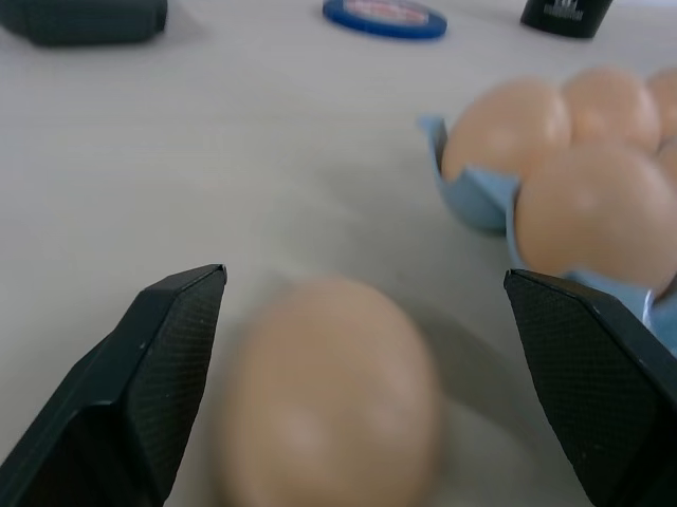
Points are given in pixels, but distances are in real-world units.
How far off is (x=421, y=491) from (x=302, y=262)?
0.07 metres

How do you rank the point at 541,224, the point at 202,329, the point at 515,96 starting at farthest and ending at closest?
the point at 515,96 → the point at 541,224 → the point at 202,329

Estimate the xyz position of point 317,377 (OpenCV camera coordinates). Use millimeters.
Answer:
(-4, 24, 82)

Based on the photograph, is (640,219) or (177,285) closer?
(177,285)

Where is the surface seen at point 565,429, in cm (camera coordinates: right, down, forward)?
(4.1, 3.2, 7.5)

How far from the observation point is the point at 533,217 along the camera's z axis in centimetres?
11.3

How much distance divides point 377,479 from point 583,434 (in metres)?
0.04

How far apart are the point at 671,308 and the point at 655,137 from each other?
0.08 metres

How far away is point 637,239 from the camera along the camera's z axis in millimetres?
100

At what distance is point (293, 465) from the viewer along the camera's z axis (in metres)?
0.07

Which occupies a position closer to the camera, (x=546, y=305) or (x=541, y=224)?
(x=546, y=305)

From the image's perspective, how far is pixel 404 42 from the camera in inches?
13.30

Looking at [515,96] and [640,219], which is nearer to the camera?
[640,219]

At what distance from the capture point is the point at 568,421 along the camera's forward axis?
0.07 metres

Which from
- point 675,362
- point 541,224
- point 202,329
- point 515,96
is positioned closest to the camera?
point 675,362

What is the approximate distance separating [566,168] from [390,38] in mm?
282

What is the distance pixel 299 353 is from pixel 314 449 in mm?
20

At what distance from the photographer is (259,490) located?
7.4cm

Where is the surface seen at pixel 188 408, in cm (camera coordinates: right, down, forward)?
(-2.6, 2.7, 7.4)

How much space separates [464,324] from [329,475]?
0.06m

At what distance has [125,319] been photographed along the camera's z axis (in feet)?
0.22

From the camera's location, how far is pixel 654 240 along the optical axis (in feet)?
0.33

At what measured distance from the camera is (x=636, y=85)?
0.15 metres
